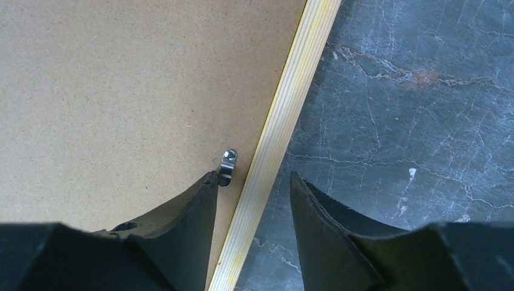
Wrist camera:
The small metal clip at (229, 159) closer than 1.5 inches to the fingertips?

Yes.

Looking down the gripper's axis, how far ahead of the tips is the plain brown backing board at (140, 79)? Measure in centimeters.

Approximately 3.8 centimeters.

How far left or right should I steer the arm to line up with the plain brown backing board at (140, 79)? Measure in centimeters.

6.2 centimeters left, more or less.

